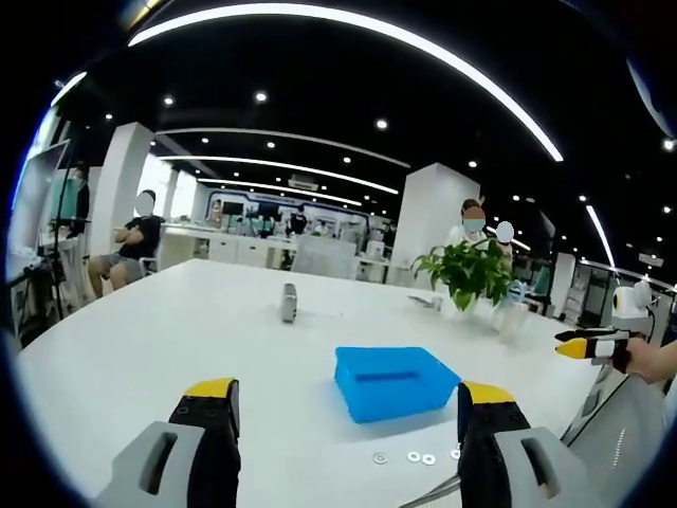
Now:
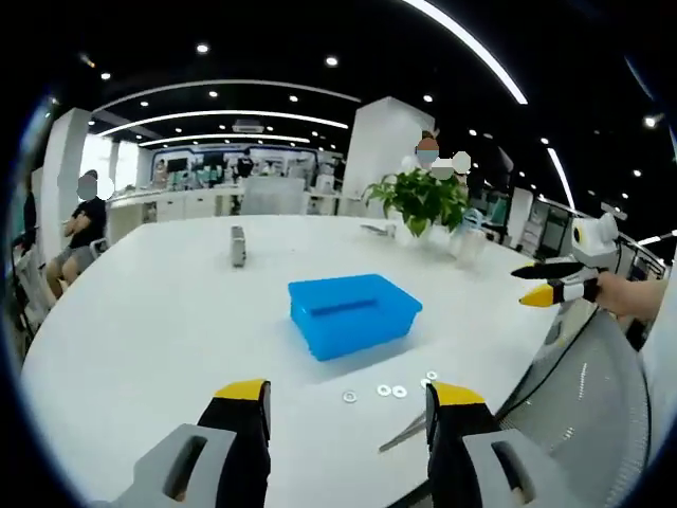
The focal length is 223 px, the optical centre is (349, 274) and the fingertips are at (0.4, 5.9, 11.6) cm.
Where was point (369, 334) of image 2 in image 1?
[408, 404]
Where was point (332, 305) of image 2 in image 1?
[376, 373]
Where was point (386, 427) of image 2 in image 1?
[411, 490]
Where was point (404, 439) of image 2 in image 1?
[426, 502]
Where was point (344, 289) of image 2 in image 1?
[388, 359]
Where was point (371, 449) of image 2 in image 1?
[393, 505]
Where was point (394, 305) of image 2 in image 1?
[435, 378]
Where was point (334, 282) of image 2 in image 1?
[380, 351]
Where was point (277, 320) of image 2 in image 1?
[320, 380]
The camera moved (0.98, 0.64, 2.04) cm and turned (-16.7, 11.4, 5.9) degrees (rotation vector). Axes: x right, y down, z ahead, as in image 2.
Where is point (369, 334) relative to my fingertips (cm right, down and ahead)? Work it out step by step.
In image 1: (408, 404)
Lens distortion: too large to triangulate
Depth by eye ≈ 27.6 cm
Right of the camera ≈ 2.6 cm
Down from the camera ≈ 7.7 cm
Offset = (right, down, depth) - fingertips = (2.6, 7.7, 27.6) - (0.4, 5.9, 11.6) = (2.2, 1.8, 16.0) cm
Between the fingers? no
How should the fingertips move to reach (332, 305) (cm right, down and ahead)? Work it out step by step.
In image 1: (376, 373)
Lens distortion: small
Corrected for the turn = (376, 373) rotated by (16.7, -11.4, -5.9) degrees = (337, 301)
Shift in x = 337 - 332 = 5 px, too small to triangulate
Depth by eye ≈ 36.8 cm
Right of the camera = (x - centre x) · depth / focal length = (332 - 349) · 36.8 / 223 = -2.8 cm
Down from the camera = (y - centre y) · depth / focal length = (305 - 274) · 36.8 / 223 = 5.1 cm
Offset = (right, down, depth) - fingertips = (-2.8, 5.1, 36.8) - (0.4, 5.9, 11.6) = (-3.2, -0.8, 25.2) cm
Between the fingers? no
